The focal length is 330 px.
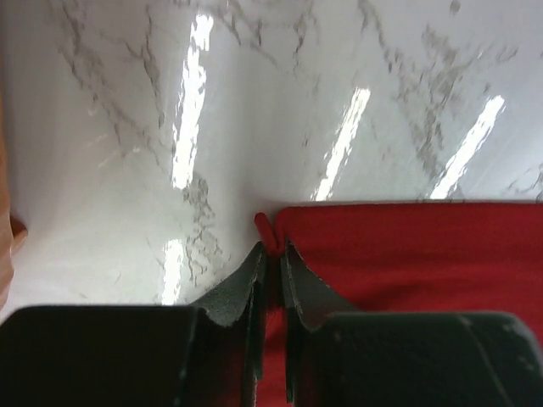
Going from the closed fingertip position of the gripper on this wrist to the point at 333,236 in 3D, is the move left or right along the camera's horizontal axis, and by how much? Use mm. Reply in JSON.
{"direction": "right", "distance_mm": 27}

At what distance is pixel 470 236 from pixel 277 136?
0.100 m

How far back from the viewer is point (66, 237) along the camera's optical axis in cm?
14.9

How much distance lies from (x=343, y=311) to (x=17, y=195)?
0.139 m

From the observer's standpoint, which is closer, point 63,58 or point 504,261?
point 63,58

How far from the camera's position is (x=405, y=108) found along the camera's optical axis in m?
0.119

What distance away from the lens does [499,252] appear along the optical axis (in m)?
0.154

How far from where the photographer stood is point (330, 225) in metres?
0.145

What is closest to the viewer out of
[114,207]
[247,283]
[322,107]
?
[247,283]

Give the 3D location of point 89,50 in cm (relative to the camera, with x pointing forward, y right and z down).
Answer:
(10.5, -6.0, -4.9)

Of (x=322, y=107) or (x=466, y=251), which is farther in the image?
(x=466, y=251)

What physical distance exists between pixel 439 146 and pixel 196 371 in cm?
12.5

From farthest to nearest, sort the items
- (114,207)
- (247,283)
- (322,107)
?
1. (114,207)
2. (322,107)
3. (247,283)

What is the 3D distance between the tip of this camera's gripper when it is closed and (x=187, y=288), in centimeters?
5.4

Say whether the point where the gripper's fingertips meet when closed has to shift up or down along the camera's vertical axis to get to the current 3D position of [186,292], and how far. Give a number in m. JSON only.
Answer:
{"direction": "down", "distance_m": 0.027}

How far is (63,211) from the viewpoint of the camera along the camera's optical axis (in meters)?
0.140

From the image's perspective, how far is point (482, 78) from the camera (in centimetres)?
11.3

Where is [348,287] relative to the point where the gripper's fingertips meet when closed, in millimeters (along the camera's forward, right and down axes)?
(10, 36, 21)

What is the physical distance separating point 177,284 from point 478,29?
6.37 inches

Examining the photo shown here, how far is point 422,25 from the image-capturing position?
0.339ft

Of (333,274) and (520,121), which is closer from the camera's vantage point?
(520,121)

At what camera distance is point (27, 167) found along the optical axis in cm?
12.8

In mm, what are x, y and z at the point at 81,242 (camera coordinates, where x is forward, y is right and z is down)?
(150, -89, 17)

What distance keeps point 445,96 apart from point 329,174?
50 mm

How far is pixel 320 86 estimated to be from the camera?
0.373ft

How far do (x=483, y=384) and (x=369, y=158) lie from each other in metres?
0.107

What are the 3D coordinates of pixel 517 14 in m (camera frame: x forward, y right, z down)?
(0.102, 0.075, -0.059)
